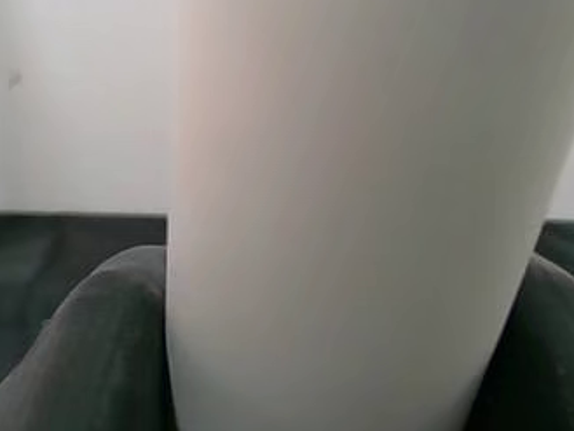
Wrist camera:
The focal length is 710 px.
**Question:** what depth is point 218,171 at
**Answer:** In camera coordinates, point 218,171 has a depth of 6.0 centimetres.

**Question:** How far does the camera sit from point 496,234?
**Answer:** In this image, the depth of point 496,234 is roughly 6.1 centimetres.

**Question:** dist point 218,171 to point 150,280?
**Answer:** The real-world distance between point 218,171 and point 150,280 is approximately 2.1 centimetres.

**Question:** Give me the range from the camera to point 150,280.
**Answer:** Measured from the camera, point 150,280 is 7.6 centimetres away.

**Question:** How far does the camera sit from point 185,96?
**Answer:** The distance between the lens and point 185,96 is 6.1 centimetres.

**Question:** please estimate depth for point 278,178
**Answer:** From where the picture was taken, point 278,178 is about 5.8 centimetres away.

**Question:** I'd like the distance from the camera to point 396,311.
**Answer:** In this image, the depth of point 396,311 is roughly 6.1 centimetres.

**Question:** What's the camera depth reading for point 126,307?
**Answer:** From the viewpoint of this photo, point 126,307 is 7.0 centimetres away.

